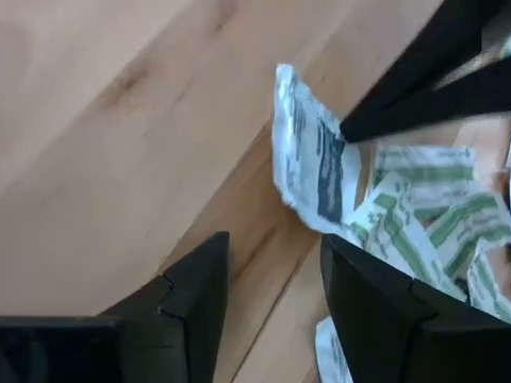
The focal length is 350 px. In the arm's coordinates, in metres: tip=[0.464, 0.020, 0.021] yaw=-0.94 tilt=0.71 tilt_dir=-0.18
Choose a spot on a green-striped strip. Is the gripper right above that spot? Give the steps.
Green-striped strip: pixel (483, 201)
Where the gripper would land: (260, 253)
Offset right in the image ≈ 0.127 m
Offset up in the image ≈ 0.023 m
Image right, in the arm's axes = (cos(yaw), sin(yaw)) = (cos(-0.94), sin(-0.94)) = (0.590, -0.808)
Image up, in the arm's axes = (-sin(yaw), cos(yaw)) = (0.808, 0.590)
Move = offset right × image right + offset up × image up = 0.127 × (0.590, -0.808) + 0.023 × (0.808, 0.590) = (0.094, -0.089) m
Goal = tip + move = (0.464, 0.020) + (0.094, -0.089) = (0.558, -0.069) m
Length of the move = √(0.094² + (-0.089)²) = 0.129 m
Lined up (within 0.02 m)? 0.129 ≥ 0.02, so no
